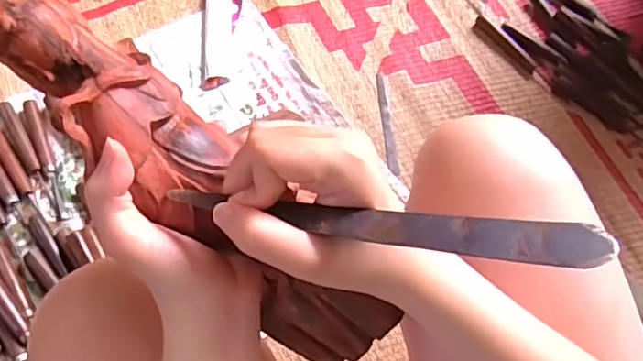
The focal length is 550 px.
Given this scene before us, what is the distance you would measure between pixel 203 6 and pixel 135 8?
0.11 m

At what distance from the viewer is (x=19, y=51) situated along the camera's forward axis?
0.847 ft

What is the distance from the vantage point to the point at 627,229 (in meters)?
0.71

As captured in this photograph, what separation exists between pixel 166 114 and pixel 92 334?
0.14 m

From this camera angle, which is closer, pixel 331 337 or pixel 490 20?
pixel 331 337

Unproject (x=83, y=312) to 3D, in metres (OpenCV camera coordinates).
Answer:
(-0.141, 0.079, 0.329)

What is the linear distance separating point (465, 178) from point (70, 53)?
0.23 m

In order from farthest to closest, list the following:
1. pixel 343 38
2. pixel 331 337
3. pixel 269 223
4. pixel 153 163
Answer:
pixel 343 38 → pixel 331 337 → pixel 153 163 → pixel 269 223

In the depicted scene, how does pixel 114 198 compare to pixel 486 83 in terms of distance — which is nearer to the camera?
pixel 114 198

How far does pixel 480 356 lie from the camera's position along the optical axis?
0.960 feet

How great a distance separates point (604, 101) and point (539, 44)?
4.94 inches

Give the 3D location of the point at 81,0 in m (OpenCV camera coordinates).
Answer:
(-0.375, -0.280, 0.863)

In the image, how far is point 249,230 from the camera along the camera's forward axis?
0.24 metres

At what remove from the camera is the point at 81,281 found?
0.33 m

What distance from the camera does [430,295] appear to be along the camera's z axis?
275 millimetres

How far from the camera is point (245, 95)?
784 millimetres

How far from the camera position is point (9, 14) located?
0.832ft

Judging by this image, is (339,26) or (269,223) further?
(339,26)

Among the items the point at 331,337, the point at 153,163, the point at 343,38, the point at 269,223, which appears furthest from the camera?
the point at 343,38

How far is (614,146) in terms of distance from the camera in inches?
30.36

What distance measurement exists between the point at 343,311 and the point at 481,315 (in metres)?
0.08

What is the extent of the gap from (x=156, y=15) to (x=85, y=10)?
0.369 ft

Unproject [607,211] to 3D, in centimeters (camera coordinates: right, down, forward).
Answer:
(37.4, 4.0, 72.4)
